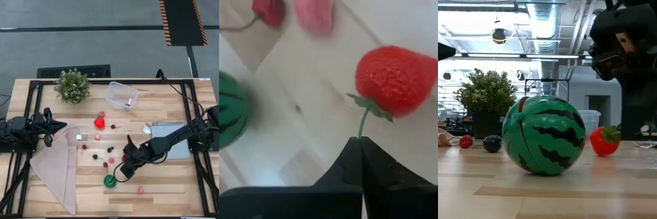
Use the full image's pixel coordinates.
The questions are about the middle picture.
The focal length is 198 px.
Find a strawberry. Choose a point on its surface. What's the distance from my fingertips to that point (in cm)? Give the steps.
Where the fingertips would meet: at (358, 144), depth ≈ 10.9 cm
Strawberry: at (397, 79), depth ≈ 9.0 cm
Forward = object depth - fingertip depth = 9.0 - 10.9 = -1.9 cm
Right of the fingertips ≈ 1.6 cm
Down from the fingertips ≈ -3.3 cm
Distance = sqrt(forward^2 + right^2 + down^2) = sqrt((-1.9)^2 + 1.6^2 + (-3.3)^2) = 4.1 cm
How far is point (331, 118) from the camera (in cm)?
14.4
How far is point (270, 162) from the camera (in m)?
0.169
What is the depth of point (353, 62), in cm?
13.3
